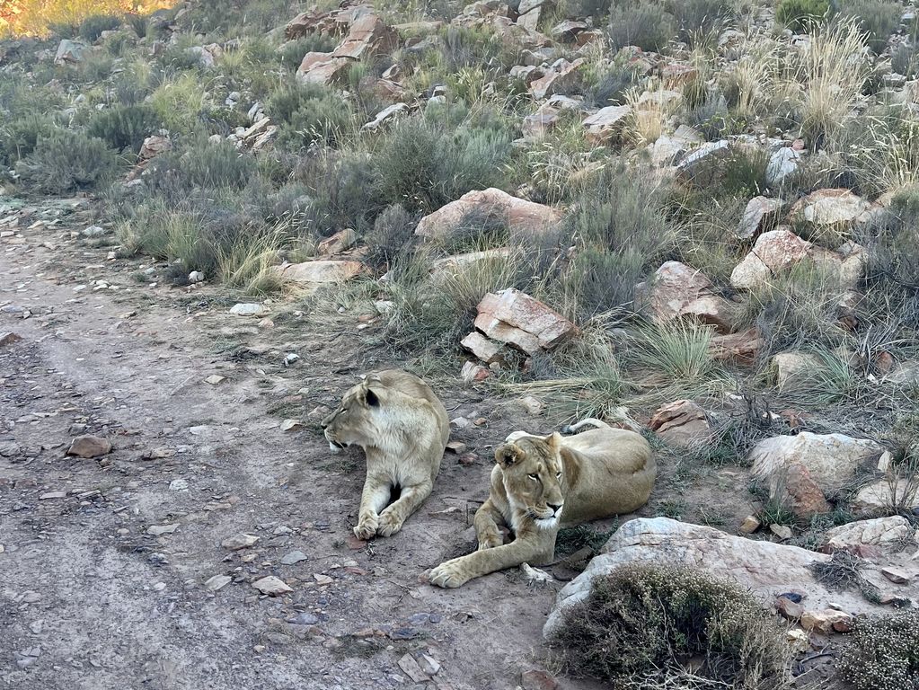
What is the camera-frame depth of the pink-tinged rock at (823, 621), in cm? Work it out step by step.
Edge pixels: (799, 621), (853, 621)
Actual size parallel to the image plane ≈ 23.8 cm
Apparent size = 853 - 799 = 54 px
Focal length ≈ 900 px
Depth = focal length · actual size / apparent size = 900 · 23.8 / 54 = 396.7 cm
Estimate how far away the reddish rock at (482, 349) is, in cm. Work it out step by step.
Edge pixels: (463, 337), (500, 357)
Actual size parallel to the image plane ≈ 34.6 cm
Apparent size = √((500 - 463)² + (357 - 337)²) = 42 px
Depth = focal length · actual size / apparent size = 900 · 34.6 / 42 = 741.4 cm
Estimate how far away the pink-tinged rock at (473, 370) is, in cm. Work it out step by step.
Edge pixels: (460, 372), (489, 372)
Actual size parallel to the image plane ≈ 23.9 cm
Apparent size = 489 - 460 = 29 px
Depth = focal length · actual size / apparent size = 900 · 23.9 / 29 = 741.7 cm
